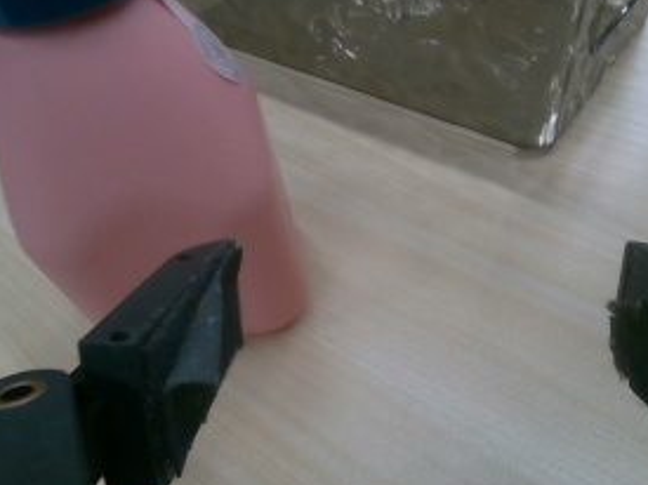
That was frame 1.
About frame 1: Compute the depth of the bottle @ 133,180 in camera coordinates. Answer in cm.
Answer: About 12.4cm from the camera.
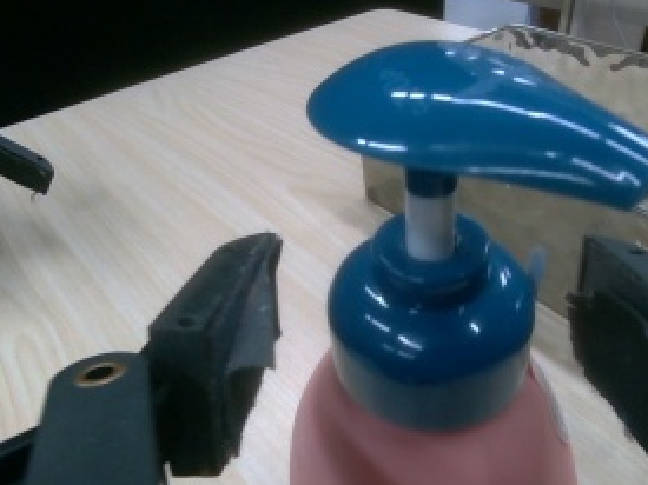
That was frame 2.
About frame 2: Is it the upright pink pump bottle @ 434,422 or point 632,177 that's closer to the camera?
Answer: Pretty sure it's point 632,177.
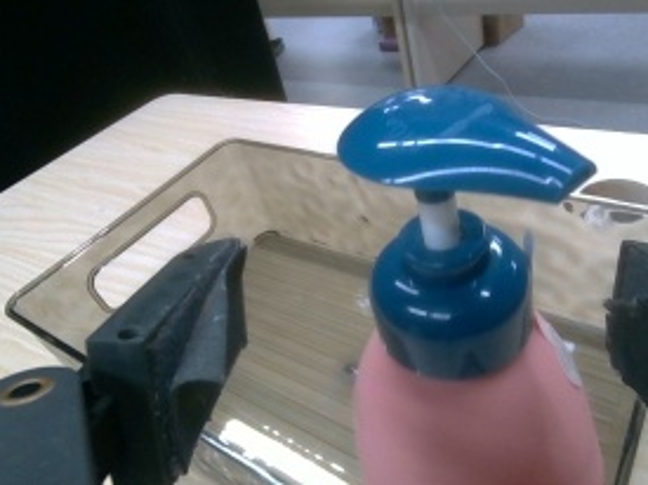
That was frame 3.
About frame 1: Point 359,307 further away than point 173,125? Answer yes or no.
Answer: Yes.
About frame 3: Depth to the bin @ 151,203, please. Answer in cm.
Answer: Looks like 29.7cm.
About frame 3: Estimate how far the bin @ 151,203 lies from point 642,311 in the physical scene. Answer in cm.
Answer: Close to 26.3cm.
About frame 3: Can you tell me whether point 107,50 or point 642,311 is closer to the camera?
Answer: Point 642,311 is closest.
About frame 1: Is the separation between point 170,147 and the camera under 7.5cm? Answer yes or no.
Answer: No.
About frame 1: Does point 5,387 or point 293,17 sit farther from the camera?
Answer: My answer is point 293,17.
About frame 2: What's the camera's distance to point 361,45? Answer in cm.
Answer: 57.1cm from the camera.
